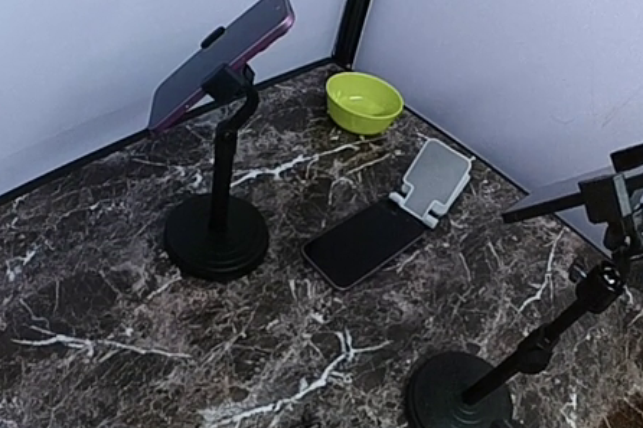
> The white folding stand at <436, 175> less wide than 30 mm?
(A) No (B) Yes
(A) No
> How far does the white folding stand at <436, 175> lie from the point of view of this shot?
(A) 2240 mm (B) 914 mm (C) 584 mm (D) 1431 mm
(C) 584 mm
